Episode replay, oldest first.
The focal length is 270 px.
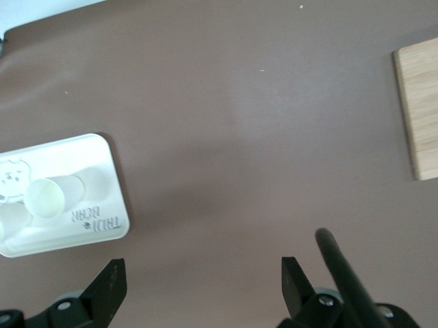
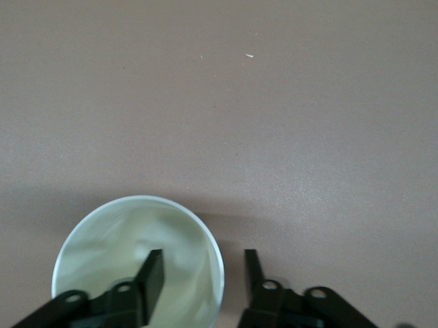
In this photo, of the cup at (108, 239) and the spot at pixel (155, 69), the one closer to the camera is the cup at (108, 239).
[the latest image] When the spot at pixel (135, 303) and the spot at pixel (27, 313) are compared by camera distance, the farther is the spot at pixel (27, 313).
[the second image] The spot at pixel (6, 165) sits twenty-one centimetres from the camera.
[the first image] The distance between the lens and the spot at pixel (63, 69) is fifty-one centimetres.
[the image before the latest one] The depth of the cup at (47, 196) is fifty centimetres.
